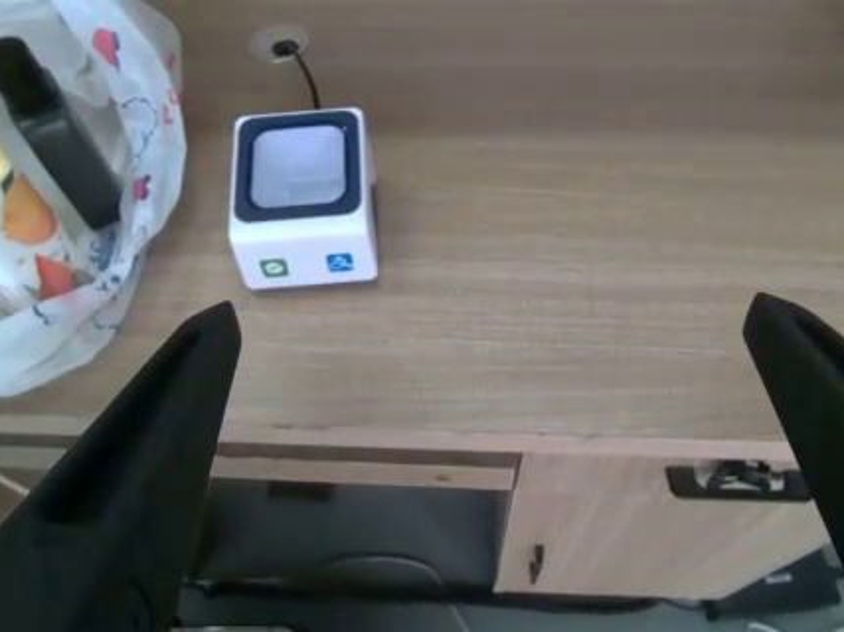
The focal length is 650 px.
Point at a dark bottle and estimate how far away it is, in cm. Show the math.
Pixel: (42, 117)
Endpoints: (26, 141), (72, 111)
Span in pixels = sqrt((72 - 26)^2 + (141 - 111)^2) = 55 px
Actual span: about 3.7 cm
Depth = focal length * actual span / span in pixels = 650 * 3.7 / 55 = 43.7 cm
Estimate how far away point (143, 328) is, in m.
0.434
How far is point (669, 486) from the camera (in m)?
0.481
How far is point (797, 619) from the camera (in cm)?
101.4
